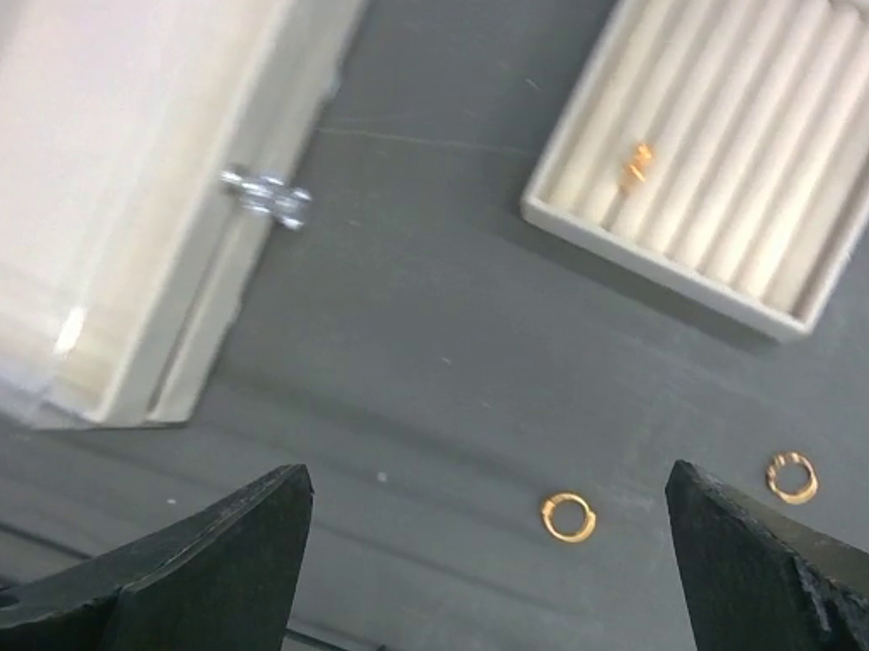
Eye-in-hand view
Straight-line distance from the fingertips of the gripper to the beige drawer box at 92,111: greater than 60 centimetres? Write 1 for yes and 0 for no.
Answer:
0
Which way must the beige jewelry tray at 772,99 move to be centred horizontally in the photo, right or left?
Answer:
left
